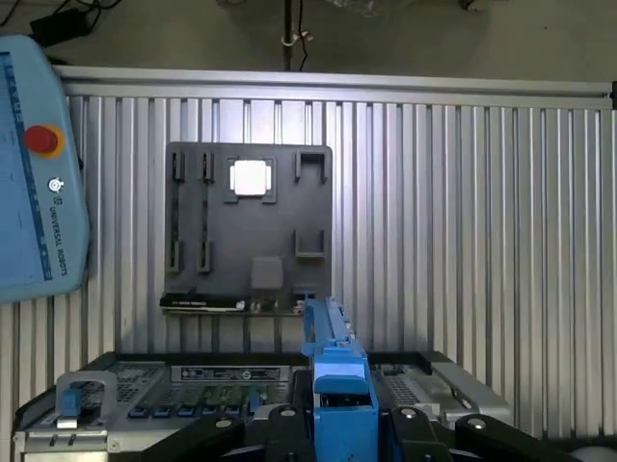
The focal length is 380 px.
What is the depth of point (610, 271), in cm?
51.8
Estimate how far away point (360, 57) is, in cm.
136.6
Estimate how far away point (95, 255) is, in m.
0.466
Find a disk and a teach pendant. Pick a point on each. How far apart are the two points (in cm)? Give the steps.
Disk: at (335, 361), depth ~ 13.0 cm
Teach pendant: at (33, 164), depth ~ 42.6 cm
Difference in the image plane ~ 34.4 cm
Depth difference = 42.6 - 13.0 = 29.6 cm
Distance = sqrt(difference in the image plane**2 + depth difference**2) = sqrt(34.4**2 + 29.6**2) = 45.4 cm
